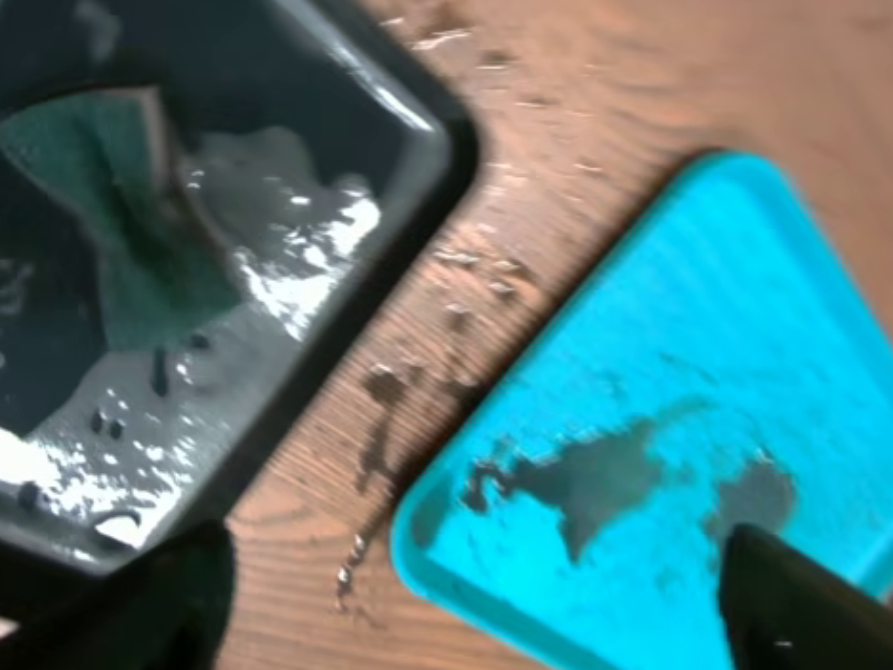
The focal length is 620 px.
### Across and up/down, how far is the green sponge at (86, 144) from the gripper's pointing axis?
Left: 0.141 m; up: 0.035 m.

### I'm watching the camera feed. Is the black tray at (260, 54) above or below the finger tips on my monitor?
Above.

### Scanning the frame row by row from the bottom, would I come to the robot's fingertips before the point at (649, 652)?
Nope.

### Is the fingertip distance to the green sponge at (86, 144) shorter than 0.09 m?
Nope.

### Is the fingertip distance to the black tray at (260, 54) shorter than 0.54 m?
Yep.

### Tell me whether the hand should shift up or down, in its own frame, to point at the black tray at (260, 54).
Up.

